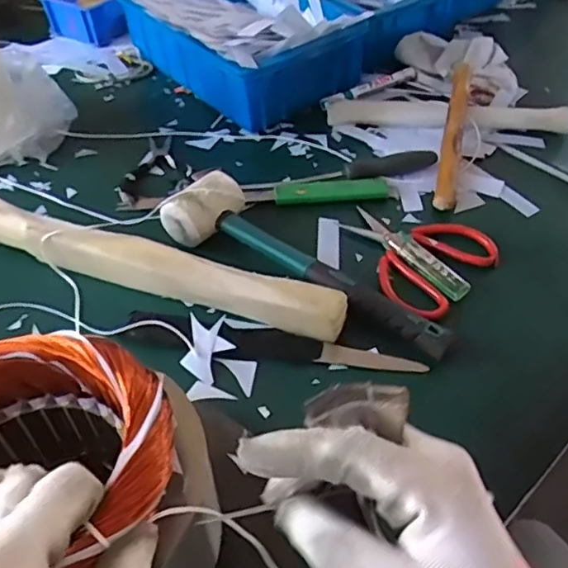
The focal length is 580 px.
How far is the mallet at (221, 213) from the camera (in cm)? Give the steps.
Opposite edges: (170, 196), (453, 337)
Actual size parallel to the image plane ≈ 27.1 cm
Apparent size = √((453 - 170)² + (337 - 196)²) = 316 px
Depth = focal length · actual size / apparent size = 580 · 27.1 / 316 = 49.7 cm
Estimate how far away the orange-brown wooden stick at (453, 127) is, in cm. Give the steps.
Opposite edges: (465, 62), (442, 211)
Actual size parallel to the image plane ≈ 17.0 cm
Apparent size = √((465 - 442)² + (211 - 62)²) = 151 px
Depth = focal length · actual size / apparent size = 580 · 17.0 / 151 = 65.3 cm
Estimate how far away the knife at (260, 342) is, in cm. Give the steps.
Opposite edges: (135, 328), (430, 368)
Actual size parallel to the image plane ≈ 24.1 cm
Apparent size = √((430 - 135)² + (368 - 328)²) = 298 px
Depth = focal length · actual size / apparent size = 580 · 24.1 / 298 = 46.9 cm
